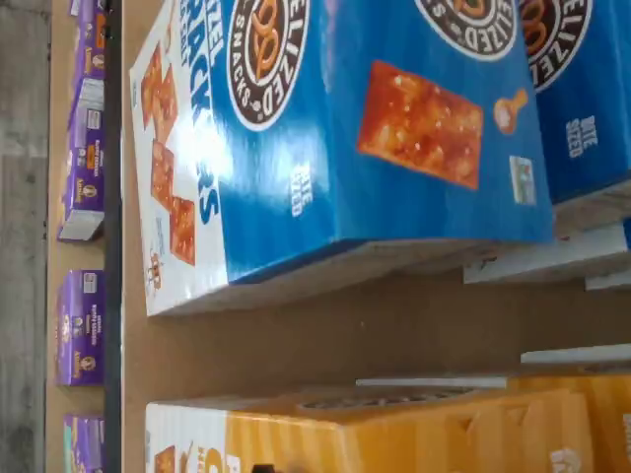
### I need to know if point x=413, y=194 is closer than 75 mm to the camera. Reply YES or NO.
NO

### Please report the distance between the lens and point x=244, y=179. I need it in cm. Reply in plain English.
Point x=244, y=179 is at a depth of 18.9 cm.

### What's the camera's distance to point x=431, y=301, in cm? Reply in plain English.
The distance between the lens and point x=431, y=301 is 40.3 cm.

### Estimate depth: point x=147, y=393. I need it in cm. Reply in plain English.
The z-distance from the camera to point x=147, y=393 is 31.2 cm.

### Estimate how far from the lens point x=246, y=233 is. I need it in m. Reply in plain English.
Point x=246, y=233 has a depth from the camera of 0.188 m.

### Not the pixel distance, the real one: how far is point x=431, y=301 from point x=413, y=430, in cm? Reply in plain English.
As the crow flies, point x=431, y=301 to point x=413, y=430 is 27.6 cm.

